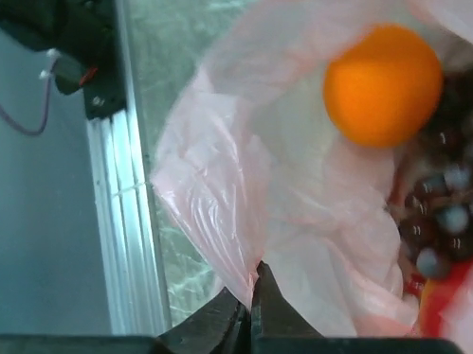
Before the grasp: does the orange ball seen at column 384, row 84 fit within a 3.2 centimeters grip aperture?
No.
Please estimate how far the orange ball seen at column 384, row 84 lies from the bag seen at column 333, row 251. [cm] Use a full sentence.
The actual distance between the orange ball seen at column 384, row 84 and the bag seen at column 333, row 251 is close to 11.1 centimeters.
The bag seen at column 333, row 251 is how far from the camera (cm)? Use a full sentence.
The bag seen at column 333, row 251 has a depth from the camera of 25.7 centimeters.
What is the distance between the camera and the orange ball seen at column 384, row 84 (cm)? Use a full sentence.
The orange ball seen at column 384, row 84 is at a depth of 22.6 centimeters.
